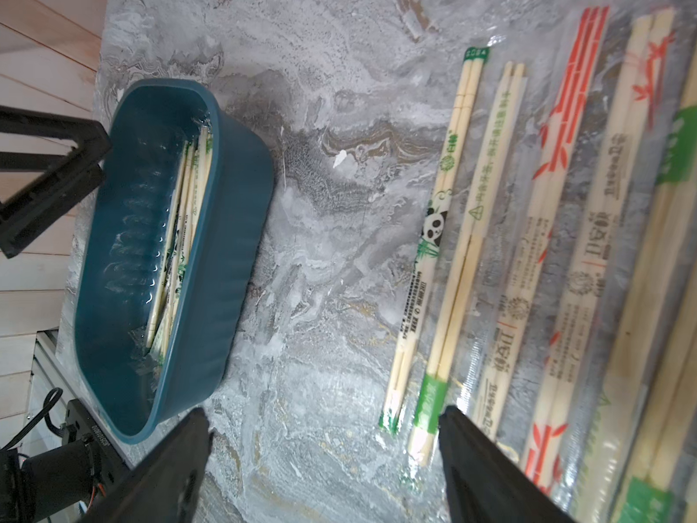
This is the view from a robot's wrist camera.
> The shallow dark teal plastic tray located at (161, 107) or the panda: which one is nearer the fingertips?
The answer is the panda.
